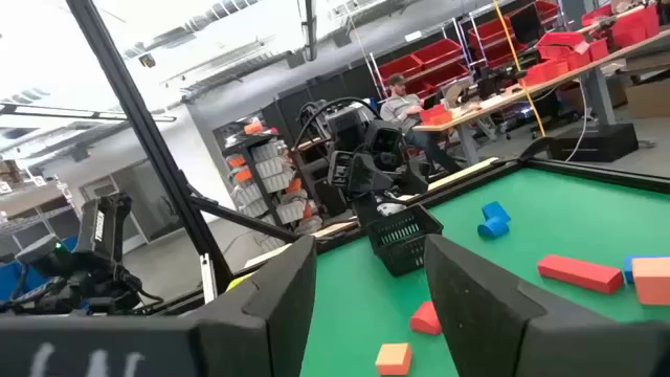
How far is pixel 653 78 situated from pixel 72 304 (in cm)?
409.7

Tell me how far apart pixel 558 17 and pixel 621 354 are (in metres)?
4.35

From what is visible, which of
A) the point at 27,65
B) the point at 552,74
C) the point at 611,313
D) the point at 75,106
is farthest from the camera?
the point at 75,106

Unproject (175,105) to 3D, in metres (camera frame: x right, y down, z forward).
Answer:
(-2.309, -1.217, 4.804)

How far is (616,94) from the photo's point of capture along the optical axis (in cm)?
325.3

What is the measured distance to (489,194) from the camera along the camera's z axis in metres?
0.67

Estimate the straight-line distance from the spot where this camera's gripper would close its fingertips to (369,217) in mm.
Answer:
612

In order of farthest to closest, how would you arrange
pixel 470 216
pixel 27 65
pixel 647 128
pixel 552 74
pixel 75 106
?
pixel 75 106 > pixel 27 65 > pixel 647 128 > pixel 552 74 > pixel 470 216

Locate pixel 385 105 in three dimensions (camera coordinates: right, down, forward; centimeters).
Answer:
(51.1, -89.4, 354.9)

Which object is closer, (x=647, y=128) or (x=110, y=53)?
(x=110, y=53)

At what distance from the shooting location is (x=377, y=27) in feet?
14.40

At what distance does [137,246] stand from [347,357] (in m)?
5.13

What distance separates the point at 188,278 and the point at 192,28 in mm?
2738

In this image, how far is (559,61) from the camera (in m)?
2.30

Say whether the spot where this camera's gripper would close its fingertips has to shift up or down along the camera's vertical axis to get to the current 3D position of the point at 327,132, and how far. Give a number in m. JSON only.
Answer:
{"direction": "up", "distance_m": 0.125}

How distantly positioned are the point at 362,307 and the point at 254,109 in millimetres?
4643

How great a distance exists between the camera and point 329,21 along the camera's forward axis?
173.52 inches

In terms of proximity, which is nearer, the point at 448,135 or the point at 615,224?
the point at 615,224

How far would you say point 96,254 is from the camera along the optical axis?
71.3 centimetres

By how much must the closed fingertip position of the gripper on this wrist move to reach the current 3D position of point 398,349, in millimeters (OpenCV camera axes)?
(53, 146, 239)

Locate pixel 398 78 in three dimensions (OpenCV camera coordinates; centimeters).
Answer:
(63.2, -115.9, 348.1)

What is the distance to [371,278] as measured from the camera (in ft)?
1.80

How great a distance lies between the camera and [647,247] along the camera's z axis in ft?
1.18

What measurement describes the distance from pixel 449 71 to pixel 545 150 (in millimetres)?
3340

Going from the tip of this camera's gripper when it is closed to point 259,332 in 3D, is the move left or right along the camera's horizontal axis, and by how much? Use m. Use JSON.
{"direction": "left", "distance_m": 0.023}

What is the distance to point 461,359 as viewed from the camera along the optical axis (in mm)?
81
